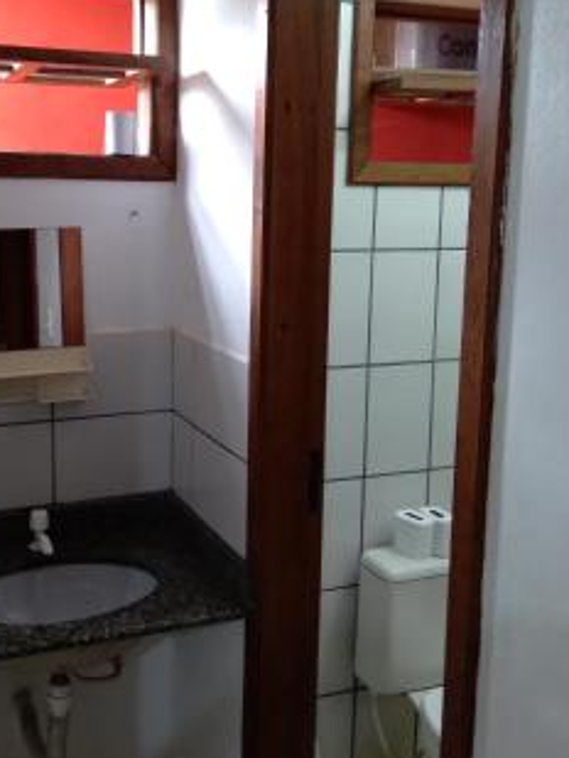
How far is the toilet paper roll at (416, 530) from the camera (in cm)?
191.1
